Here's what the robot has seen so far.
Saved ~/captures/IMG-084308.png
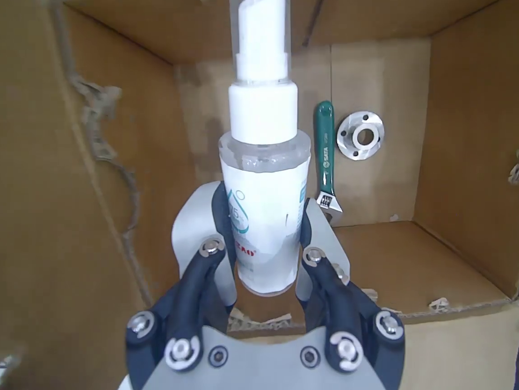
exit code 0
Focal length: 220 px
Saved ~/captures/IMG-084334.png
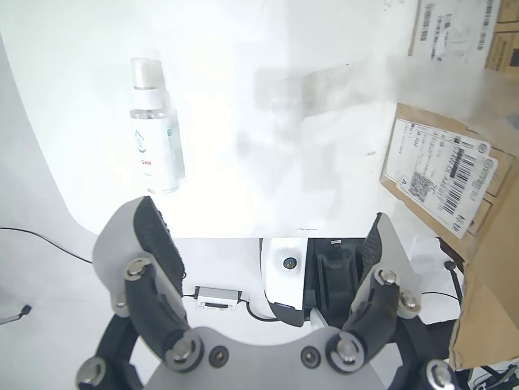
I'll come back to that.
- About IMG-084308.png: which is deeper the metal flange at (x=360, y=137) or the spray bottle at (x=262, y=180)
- the metal flange
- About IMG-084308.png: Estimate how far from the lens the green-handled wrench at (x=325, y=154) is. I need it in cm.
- 27 centimetres
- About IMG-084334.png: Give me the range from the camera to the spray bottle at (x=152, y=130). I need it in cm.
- 22 centimetres
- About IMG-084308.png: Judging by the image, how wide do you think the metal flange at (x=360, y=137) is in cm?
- 6 centimetres
